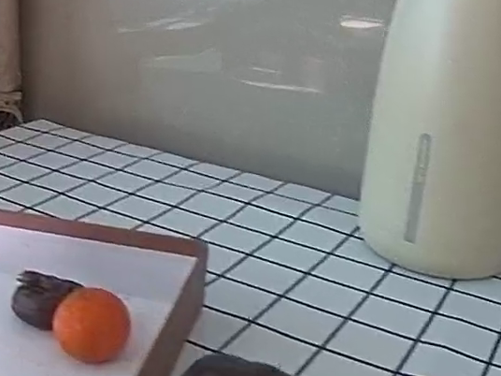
Would shoving the small orange near <90, 325> leftward bring it closer to the middle of the picture?
1. no 2. yes
1. no
Would someone who claims the small orange near <90, 325> lies right of the image centre be mistaken?
1. yes 2. no
1. yes
In the picture, is moving to the tall cream jug from the centre a move away from or towards the right edge?
1. towards 2. away from
1. towards
